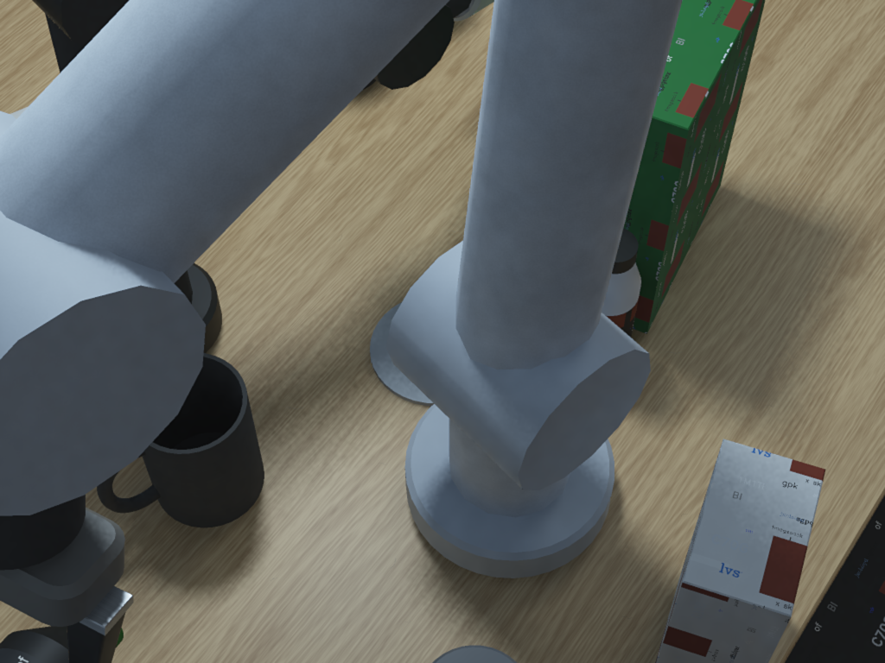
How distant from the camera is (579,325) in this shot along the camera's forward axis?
777 millimetres

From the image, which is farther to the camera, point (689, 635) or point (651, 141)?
point (651, 141)

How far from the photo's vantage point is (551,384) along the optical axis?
31.00 inches

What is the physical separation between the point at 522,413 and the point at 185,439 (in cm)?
31.4

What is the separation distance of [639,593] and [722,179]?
1.202ft

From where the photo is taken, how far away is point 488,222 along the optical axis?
2.375ft

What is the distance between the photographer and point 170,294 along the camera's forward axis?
1.660ft

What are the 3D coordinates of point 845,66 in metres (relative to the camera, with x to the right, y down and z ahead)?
(0.347, -0.229, 1.220)

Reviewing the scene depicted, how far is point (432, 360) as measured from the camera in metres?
0.83

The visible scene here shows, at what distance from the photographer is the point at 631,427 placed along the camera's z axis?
1.02 meters

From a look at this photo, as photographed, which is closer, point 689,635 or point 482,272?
point 482,272

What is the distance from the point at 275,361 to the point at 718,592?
16.40 inches

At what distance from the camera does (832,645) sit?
1.80 metres

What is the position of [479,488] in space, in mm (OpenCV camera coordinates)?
(24, 102, 918)

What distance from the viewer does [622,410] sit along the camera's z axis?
0.86 metres

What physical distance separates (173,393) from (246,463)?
39.6cm

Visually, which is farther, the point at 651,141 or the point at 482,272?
the point at 651,141
